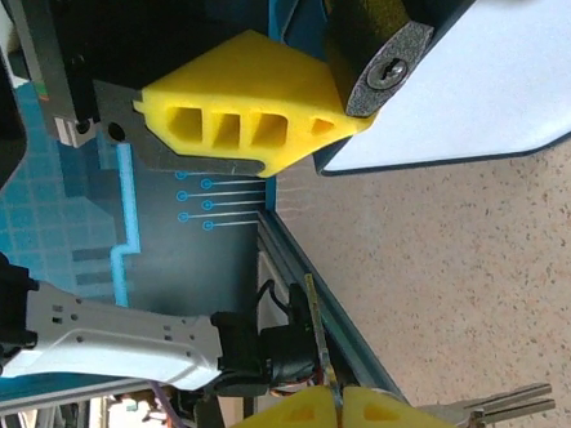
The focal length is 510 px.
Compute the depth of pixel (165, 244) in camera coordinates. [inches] 34 inches
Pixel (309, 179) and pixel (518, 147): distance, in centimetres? 38 centimetres
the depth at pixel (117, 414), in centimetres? 592 centimetres
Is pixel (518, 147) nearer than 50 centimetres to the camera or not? yes
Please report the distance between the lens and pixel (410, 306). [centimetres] 39 centimetres
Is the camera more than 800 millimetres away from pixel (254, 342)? no
